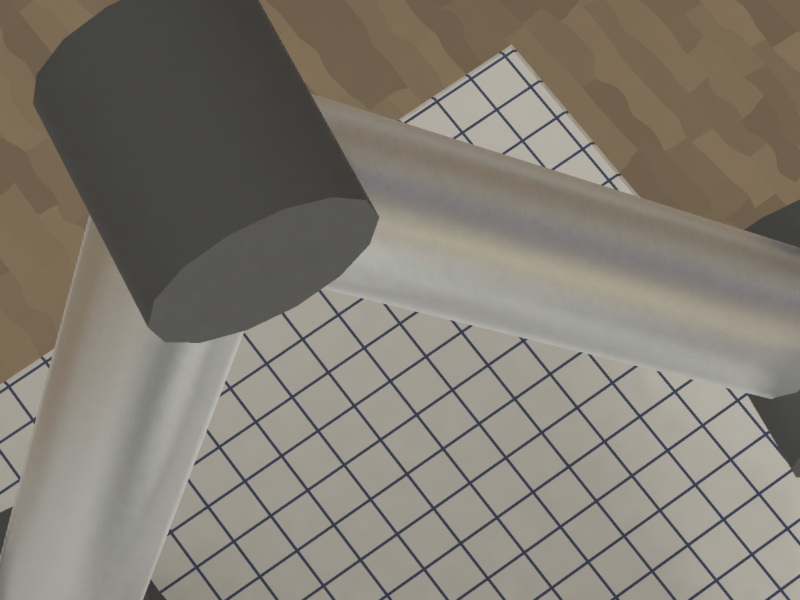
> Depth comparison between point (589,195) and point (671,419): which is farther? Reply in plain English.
Point (671,419) is further.
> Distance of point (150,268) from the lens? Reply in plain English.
That's 689mm.
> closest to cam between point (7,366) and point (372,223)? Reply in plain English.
Point (372,223) is nearer.
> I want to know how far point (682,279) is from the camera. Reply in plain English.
Around 823mm.
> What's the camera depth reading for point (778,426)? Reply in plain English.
899mm from the camera.
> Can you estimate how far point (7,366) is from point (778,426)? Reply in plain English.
Somewhere around 998mm.
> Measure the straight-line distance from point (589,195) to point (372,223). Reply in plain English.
~107mm
